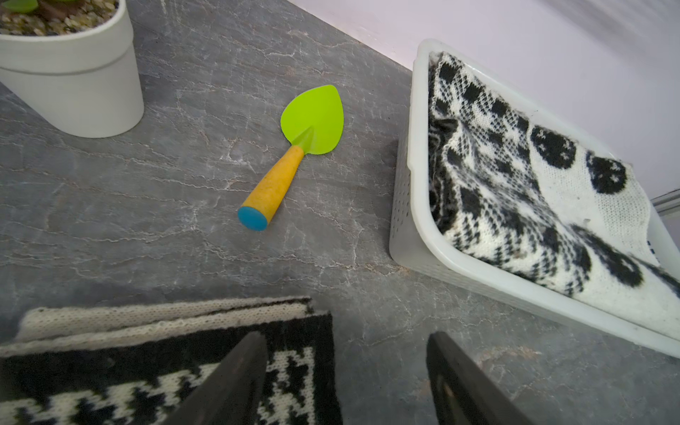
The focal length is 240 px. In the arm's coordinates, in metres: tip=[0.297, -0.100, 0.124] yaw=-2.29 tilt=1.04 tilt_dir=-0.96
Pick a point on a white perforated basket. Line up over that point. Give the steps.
White perforated basket: pixel (459, 266)
Spot straight below the gripper: (301, 348)
Gap right in the picture ~ 0.078 m
Gap up in the picture ~ 0.039 m
Picture right, in the arm's axes = (cos(yaw), sin(yaw)) = (cos(-2.29), sin(-2.29)) = (-0.659, -0.752)
Picture up, in the arm's axes = (-sin(yaw), cos(yaw)) = (0.752, -0.659)
Move = gap right * picture right + gap up * picture up = 0.078 * (-0.659, -0.752) + 0.039 * (0.752, -0.659) = (-0.022, -0.084) m
Target = tip + move = (0.297, -0.100) + (-0.022, -0.084) = (0.275, -0.184) m
Distance to move = sqrt((-0.022)**2 + (-0.084)**2) = 0.087 m
Lined up before moving (within 0.02 m)? 0.087 >= 0.02, so no
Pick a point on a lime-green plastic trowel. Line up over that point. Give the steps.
Lime-green plastic trowel: pixel (312, 117)
Spot straight below the gripper: (301, 348)
Gap right in the picture ~ 0.003 m
Gap up in the picture ~ 0.232 m
Picture right, in the arm's axes = (cos(yaw), sin(yaw)) = (cos(-2.29), sin(-2.29)) = (-0.659, -0.752)
Picture up, in the arm's axes = (-sin(yaw), cos(yaw)) = (0.752, -0.659)
Move = gap right * picture right + gap up * picture up = 0.003 * (-0.659, -0.752) + 0.232 * (0.752, -0.659) = (0.172, -0.155) m
Target = tip + move = (0.297, -0.100) + (0.172, -0.155) = (0.469, -0.255) m
Distance to move = sqrt(0.172**2 + (-0.155)**2) = 0.232 m
Lined up before moving (within 0.02 m)? 0.232 >= 0.02, so no
